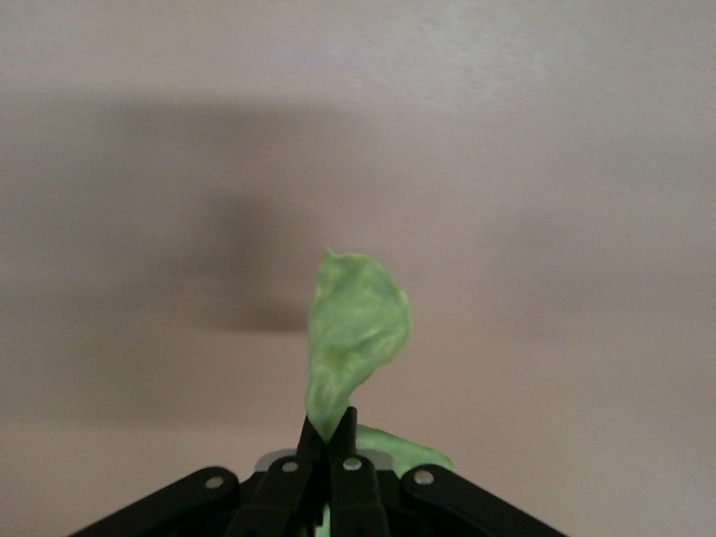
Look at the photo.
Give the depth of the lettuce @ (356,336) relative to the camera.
142 mm

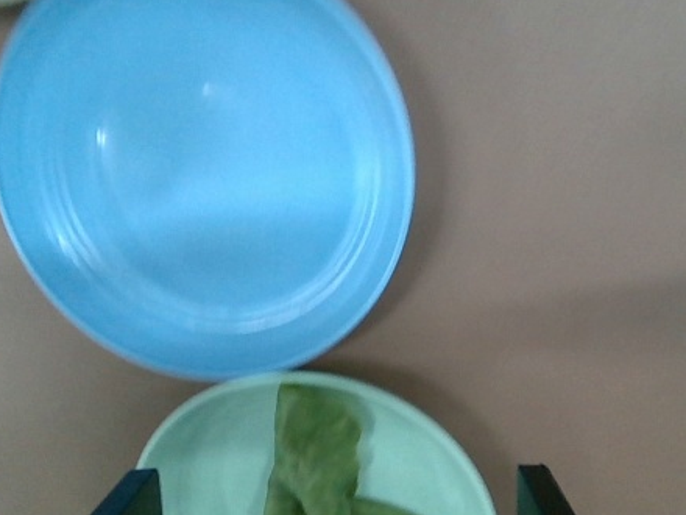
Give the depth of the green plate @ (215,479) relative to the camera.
336 mm

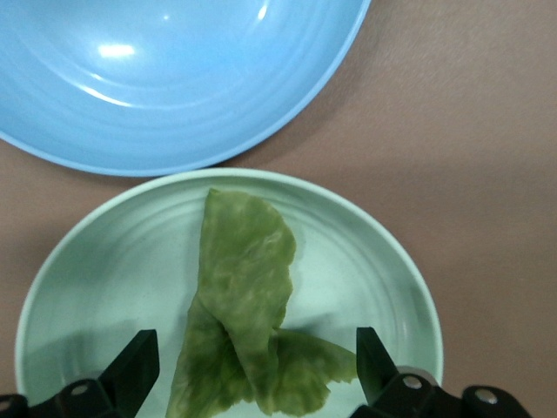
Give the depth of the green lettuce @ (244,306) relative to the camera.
142 mm

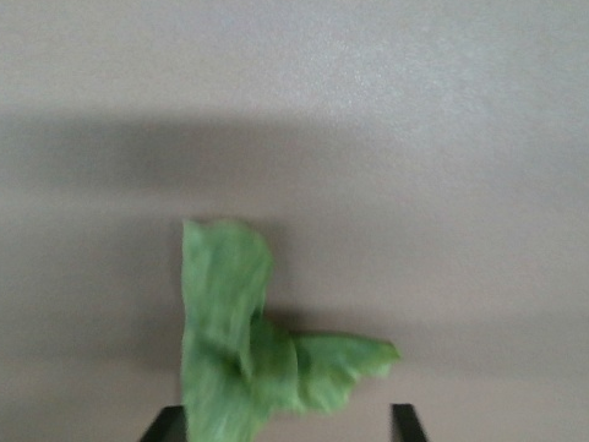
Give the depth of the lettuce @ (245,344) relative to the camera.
211 mm

